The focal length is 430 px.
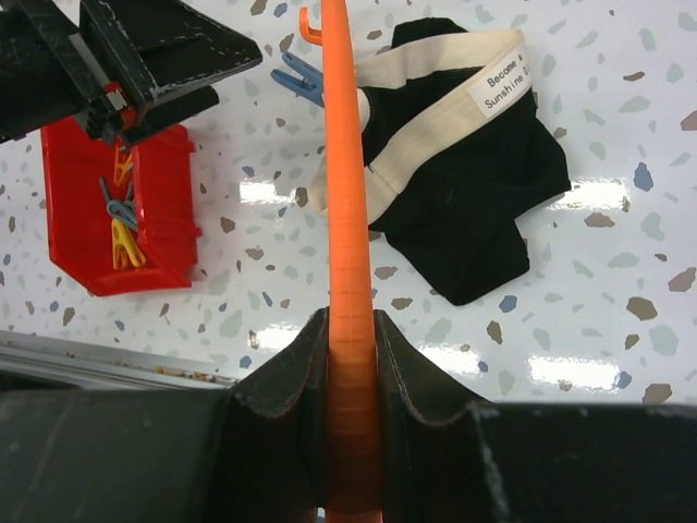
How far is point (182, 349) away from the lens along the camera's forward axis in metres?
0.456

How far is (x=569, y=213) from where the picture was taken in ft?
1.116

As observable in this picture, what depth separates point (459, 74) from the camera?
346mm

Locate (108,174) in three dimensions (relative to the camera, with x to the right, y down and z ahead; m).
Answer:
(-0.272, -0.102, 0.465)

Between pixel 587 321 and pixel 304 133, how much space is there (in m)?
0.299

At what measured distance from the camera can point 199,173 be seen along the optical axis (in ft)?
1.468

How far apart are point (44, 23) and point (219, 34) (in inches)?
3.36

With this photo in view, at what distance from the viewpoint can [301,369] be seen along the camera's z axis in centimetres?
9.3

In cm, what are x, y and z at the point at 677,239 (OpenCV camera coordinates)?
(24.1, -2.2, 31.8)

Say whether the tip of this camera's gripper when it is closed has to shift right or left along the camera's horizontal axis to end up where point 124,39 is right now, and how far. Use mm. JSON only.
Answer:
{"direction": "left", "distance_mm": 111}

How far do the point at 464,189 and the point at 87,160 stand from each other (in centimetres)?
38.5

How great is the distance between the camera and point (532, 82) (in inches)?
12.82

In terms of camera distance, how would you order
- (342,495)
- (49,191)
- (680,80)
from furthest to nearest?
(49,191) > (680,80) > (342,495)

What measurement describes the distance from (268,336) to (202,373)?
90mm

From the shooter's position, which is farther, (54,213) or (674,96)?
(54,213)

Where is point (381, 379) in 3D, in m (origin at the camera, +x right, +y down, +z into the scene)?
(0.005, 0.024, 0.092)

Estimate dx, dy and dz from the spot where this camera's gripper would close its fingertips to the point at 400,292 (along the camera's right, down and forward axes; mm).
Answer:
(40, 4, 233)

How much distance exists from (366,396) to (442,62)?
32.2 cm

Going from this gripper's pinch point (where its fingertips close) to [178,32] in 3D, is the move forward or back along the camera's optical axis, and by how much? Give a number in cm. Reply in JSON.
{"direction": "forward", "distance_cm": 8.3}

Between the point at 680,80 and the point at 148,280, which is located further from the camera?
the point at 148,280

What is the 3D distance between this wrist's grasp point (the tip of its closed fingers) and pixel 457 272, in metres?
0.218

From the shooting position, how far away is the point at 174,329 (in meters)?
0.459

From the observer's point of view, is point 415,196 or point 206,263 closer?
point 415,196

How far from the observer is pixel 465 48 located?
13.39 inches

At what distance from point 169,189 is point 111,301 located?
16.9 cm

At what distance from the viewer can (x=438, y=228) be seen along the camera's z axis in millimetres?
354

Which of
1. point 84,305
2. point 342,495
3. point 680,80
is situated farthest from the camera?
point 84,305
